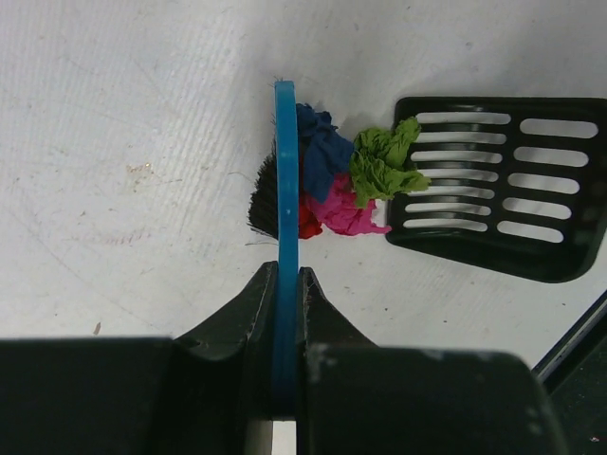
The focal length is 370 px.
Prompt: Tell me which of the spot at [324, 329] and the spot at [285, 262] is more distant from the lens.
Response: The spot at [285, 262].

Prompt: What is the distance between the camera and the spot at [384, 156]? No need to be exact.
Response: 22 cm.

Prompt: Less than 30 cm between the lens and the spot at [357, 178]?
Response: Yep.

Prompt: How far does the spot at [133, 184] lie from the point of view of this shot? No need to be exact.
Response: 22 cm.

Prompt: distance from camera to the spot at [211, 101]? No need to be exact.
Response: 21 cm.

